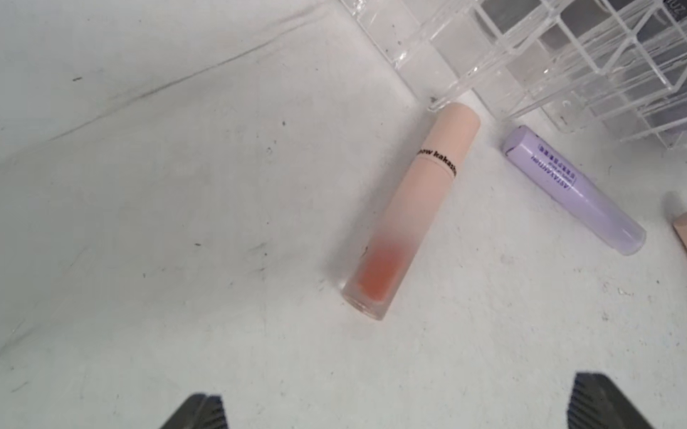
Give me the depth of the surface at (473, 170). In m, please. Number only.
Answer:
0.218
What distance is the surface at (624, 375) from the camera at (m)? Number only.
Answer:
0.232
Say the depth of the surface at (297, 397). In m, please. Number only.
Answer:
0.182
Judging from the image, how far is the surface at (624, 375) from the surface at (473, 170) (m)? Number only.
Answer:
0.115
